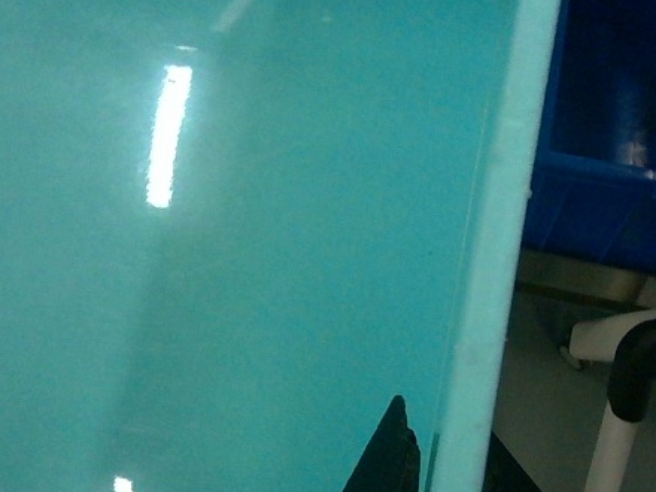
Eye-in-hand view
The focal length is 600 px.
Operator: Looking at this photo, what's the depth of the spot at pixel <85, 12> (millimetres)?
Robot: 191 mm
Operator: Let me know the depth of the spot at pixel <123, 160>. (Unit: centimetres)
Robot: 17.8 cm
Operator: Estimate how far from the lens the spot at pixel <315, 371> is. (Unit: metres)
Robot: 0.156 m
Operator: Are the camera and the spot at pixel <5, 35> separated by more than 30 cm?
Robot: no
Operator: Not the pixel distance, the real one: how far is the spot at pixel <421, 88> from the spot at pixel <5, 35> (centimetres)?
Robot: 12.9 cm
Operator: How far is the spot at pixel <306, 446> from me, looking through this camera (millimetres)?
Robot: 152 mm
